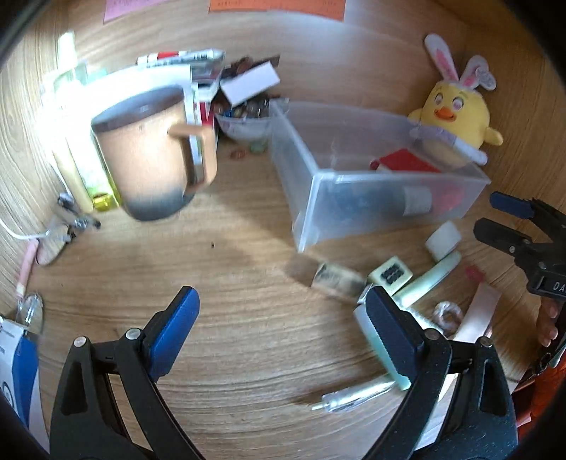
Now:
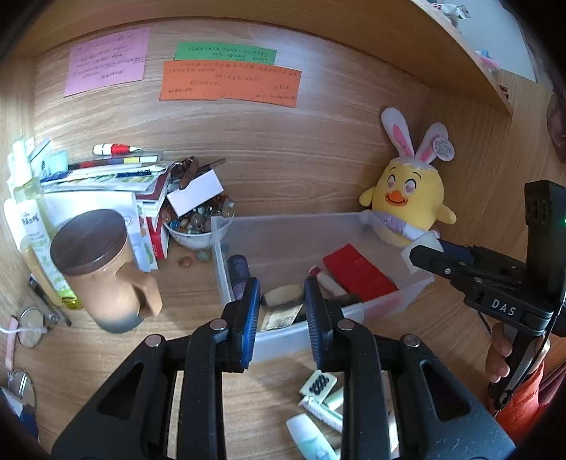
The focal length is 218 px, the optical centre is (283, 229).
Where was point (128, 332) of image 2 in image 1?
[168, 218]
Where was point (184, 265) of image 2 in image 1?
[236, 157]
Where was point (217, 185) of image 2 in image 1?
[272, 76]
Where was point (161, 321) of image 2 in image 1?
[209, 205]
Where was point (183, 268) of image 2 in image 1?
[235, 160]
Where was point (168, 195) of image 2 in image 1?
[222, 86]
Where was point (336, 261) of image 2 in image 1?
[393, 160]
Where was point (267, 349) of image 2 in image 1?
[340, 213]
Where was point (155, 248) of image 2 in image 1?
hidden
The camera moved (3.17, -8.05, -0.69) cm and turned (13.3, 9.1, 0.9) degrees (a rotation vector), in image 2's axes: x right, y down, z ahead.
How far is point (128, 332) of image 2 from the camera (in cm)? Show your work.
Same point in image 1: (168, 218)
Lens distortion: too large to triangulate
Estimated depth ≈ 18.0 cm
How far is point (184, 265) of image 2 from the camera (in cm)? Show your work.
Same point in image 1: (236, 157)
Lens distortion: too large to triangulate
Estimated depth ≈ 28.0 cm
